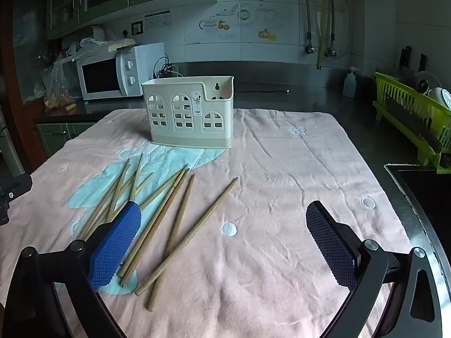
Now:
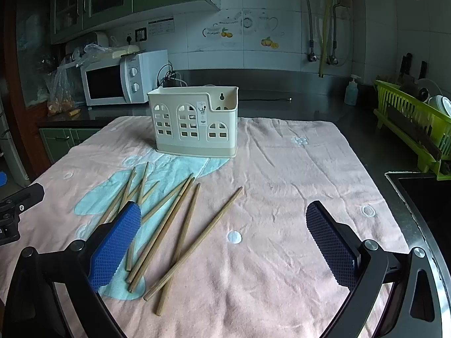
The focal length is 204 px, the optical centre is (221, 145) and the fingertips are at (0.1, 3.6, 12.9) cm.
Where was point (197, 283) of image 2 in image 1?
[191, 277]
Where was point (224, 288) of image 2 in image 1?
[218, 282]
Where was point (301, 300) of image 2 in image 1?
[298, 295]
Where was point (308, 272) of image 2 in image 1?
[306, 265]
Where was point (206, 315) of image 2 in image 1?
[200, 311]
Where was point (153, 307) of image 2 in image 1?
[145, 302]
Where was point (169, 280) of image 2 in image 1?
[162, 273]
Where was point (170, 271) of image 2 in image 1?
[162, 264]
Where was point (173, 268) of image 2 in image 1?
[165, 261]
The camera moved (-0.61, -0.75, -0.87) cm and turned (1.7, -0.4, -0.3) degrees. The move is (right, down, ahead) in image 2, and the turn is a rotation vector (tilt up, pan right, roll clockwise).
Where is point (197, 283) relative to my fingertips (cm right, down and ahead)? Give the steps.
Match in image 1: (191, 277)
Lens distortion: too large to triangulate
Depth by eye ≈ 19.7 cm
Right of the camera ≈ -2.8 cm
Down from the camera ≈ 16.1 cm
Offset = (right, down, depth) − fingertips = (-2.8, 16.1, 19.7) − (0.1, 3.6, 12.9) = (-2.9, 12.5, 6.8) cm
Between the fingers? no
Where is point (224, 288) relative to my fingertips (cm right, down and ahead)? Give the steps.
Match in image 1: (218, 282)
Lens distortion: too large to triangulate
Depth by eye ≈ 19.0 cm
Right of the camera ≈ 0.3 cm
Down from the camera ≈ 16.1 cm
Offset = (right, down, depth) − fingertips = (0.3, 16.1, 19.0) − (0.1, 3.6, 12.9) = (0.2, 12.5, 6.1) cm
Between the fingers? no
